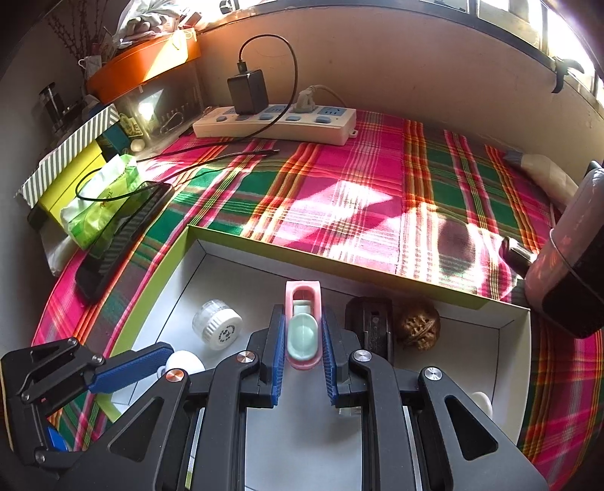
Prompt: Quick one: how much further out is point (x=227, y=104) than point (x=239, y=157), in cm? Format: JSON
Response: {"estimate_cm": 15.3}

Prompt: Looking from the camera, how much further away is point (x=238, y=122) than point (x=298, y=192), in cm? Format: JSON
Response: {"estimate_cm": 7.4}

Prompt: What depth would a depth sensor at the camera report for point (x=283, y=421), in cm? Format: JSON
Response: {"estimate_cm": 10.7}

